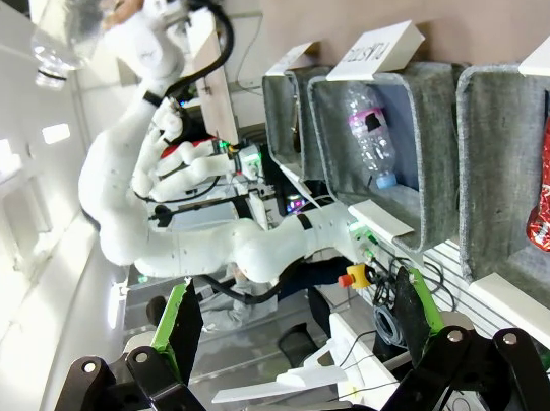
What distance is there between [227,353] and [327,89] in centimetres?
382.9

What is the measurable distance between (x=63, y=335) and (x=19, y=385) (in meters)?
0.862

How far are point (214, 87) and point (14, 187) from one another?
189.0 cm

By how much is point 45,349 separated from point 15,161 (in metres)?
1.576

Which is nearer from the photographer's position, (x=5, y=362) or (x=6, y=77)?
(x=5, y=362)

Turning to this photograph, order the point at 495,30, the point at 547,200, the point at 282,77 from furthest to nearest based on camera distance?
1. the point at 282,77
2. the point at 495,30
3. the point at 547,200

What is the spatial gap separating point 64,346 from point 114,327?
1300mm

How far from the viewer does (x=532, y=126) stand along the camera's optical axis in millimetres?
296

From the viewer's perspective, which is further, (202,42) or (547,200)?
(202,42)

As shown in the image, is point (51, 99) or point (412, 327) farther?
point (51, 99)

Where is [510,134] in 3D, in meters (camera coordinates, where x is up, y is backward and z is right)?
(0.070, -0.313, 0.235)

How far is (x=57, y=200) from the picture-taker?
3359 mm

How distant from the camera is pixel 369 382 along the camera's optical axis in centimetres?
102.6

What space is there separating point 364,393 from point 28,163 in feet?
10.812

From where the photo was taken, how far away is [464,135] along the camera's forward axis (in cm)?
29.8

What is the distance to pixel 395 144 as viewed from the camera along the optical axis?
0.562m

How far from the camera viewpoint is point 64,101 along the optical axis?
429.3cm

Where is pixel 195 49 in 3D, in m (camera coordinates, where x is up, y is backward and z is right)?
(1.045, -2.294, -0.534)

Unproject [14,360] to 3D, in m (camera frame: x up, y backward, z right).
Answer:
(-0.976, -1.763, -1.627)

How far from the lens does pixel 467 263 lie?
0.345 m

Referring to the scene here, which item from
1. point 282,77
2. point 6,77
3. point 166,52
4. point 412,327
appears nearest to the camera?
point 412,327

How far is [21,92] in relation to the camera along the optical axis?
2986 mm

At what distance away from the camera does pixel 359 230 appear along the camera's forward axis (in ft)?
3.120
